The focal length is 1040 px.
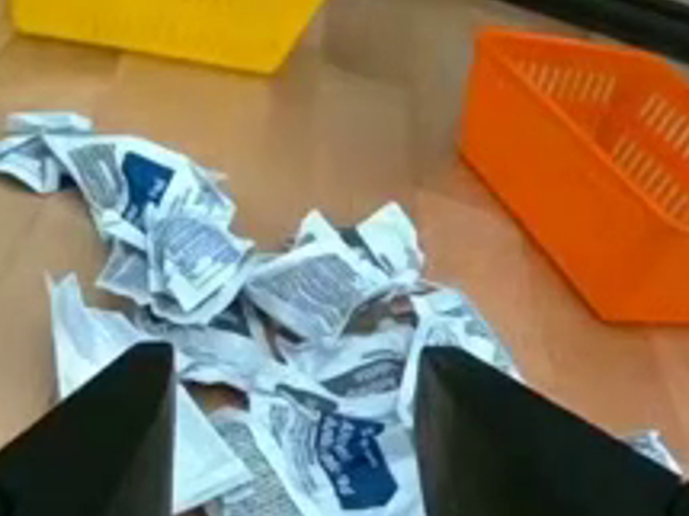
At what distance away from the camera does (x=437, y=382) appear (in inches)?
3.87

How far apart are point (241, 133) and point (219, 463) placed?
0.665ft

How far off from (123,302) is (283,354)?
5.2 centimetres

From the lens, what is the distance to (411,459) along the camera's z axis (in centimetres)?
29.2

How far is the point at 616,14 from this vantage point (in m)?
0.731

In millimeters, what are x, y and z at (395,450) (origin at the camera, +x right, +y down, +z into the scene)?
(13, 53, 293)

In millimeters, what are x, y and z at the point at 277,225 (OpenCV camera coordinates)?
(-27, -12, 389)

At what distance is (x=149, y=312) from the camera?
12.45 inches

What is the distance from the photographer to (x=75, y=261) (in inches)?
12.88

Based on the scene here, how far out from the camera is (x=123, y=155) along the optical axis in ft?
1.185

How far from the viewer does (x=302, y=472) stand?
0.276 metres

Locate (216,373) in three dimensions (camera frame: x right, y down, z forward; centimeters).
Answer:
(-3.8, 3.3, 30.1)

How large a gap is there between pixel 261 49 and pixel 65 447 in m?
0.381

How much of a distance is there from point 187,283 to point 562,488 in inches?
10.03

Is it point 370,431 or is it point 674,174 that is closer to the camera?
point 370,431

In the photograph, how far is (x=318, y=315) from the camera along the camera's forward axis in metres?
0.338

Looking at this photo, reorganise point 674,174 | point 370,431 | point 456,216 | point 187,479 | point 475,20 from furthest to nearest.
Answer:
point 475,20 > point 674,174 > point 456,216 > point 370,431 > point 187,479

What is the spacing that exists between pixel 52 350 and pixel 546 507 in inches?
9.27

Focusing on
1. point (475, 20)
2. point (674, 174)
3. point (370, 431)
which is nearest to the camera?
point (370, 431)

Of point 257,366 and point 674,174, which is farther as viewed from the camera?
point 674,174

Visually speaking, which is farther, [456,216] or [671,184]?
[671,184]

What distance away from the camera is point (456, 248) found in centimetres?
42.6

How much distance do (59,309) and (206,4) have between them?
179 mm
